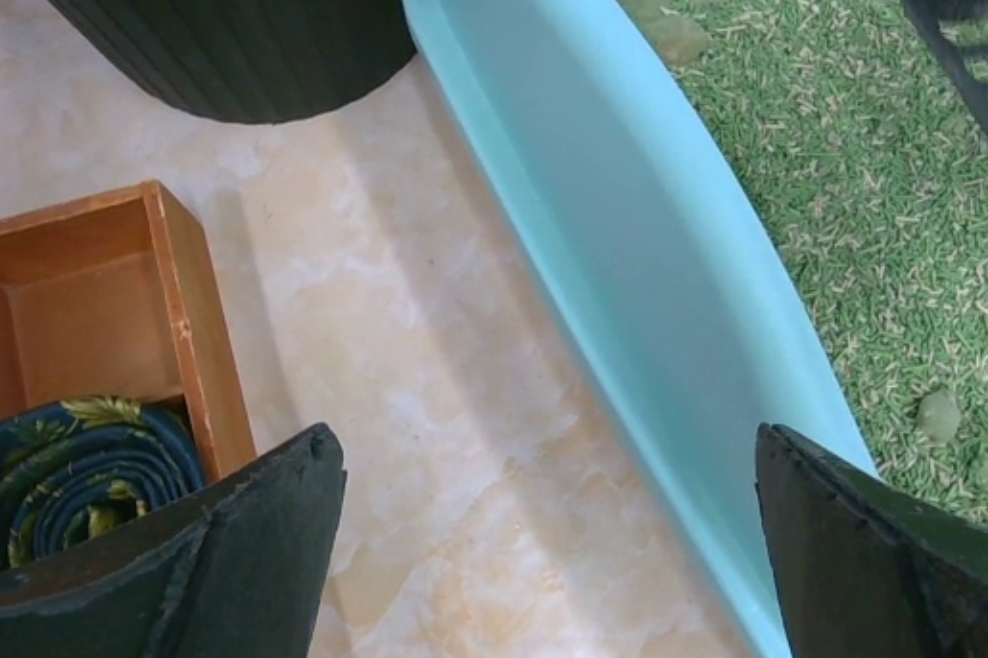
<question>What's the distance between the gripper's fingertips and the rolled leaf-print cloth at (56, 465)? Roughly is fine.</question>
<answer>It's 8 inches.</answer>
